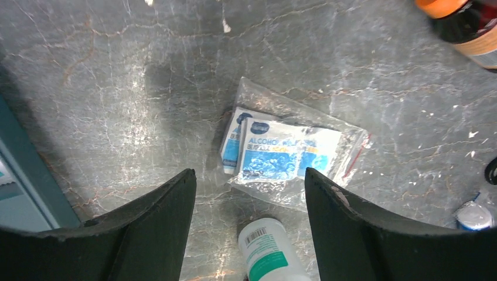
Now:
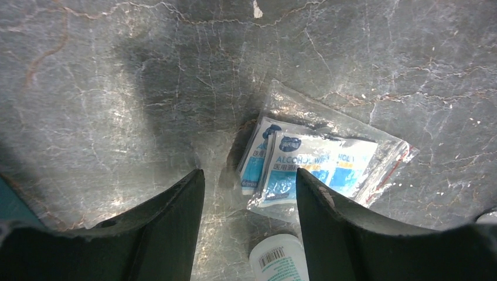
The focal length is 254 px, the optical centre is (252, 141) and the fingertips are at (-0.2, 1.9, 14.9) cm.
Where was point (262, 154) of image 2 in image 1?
[238, 137]
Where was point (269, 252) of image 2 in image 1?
[254, 231]
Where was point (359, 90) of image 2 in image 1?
[316, 86]
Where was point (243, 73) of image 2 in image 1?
[219, 73]
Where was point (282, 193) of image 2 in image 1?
[256, 170]
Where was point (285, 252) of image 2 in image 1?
[267, 230]
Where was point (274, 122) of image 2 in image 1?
[246, 111]
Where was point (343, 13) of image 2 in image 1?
[292, 26]
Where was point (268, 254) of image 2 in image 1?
[252, 233]
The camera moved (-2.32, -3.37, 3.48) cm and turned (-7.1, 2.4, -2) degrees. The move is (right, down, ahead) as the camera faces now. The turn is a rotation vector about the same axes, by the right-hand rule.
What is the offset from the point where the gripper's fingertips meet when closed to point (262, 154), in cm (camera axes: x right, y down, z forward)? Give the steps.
Same point in image 1: (238, 137)
Lens distortion: small
Without the rotation = (238, 137) rotated by (7.1, -2.4, 2) degrees = (228, 105)
Shift in y = 105 − 154 = -49 px
Pixels from centre = 105 − 141 = -36 px
Depth = (focal length × move down − pixels from centre × move ahead) ÷ shift = (254 × (-3.37) − (-36) × 3.48) ÷ (-49) = (-855.98 − (-125.28)) ÷ (-49) = -730.7 ÷ (-49) = 14.9 cm
Right of the camera = (x − centre x) × depth ÷ focal length = (262 − 252) × 14.9 ÷ 254 = 0.6 cm
Down from the camera = (y − centre y) × depth ÷ focal length = (154 − 141) × 14.9 ÷ 254 = 0.8 cm
Offset = (right, down, depth) − fingertips = (0.6, 0.8, 14.9) − (-0.2, 1.9, 14.9) = (0.8, -1.1, 0.0) cm
Between the fingers? maybe
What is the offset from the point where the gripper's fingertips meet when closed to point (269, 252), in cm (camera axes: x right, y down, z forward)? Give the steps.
Same point in image 1: (254, 231)
Lens distortion: small
Without the rotation = (254, 231) rotated by (7.1, -2.4, 2) degrees = (241, 197)
Shift in y = 197 − 252 = -55 px
Pixels from centre = 197 − 141 = 56 px
Depth = (focal length × move down − pixels from centre × move ahead) ÷ shift = (254 × (-3.37) − 56 × 3.48) ÷ (-55) = (-855.98 − 194.88) ÷ (-55) = -1050.86 ÷ (-55) = 19.1 cm
Right of the camera = (x − centre x) × depth ÷ focal length = (269 − 252) × 19.1 ÷ 254 = 1.3 cm
Down from the camera = (y − centre y) × depth ÷ focal length = (252 − 141) × 19.1 ÷ 254 = 8.3 cm
Offset = (right, down, depth) − fingertips = (1.3, 8.3, 19.1) − (-0.2, 1.9, 14.9) = (1.5, 6.4, 4.2) cm
Between the fingers? no
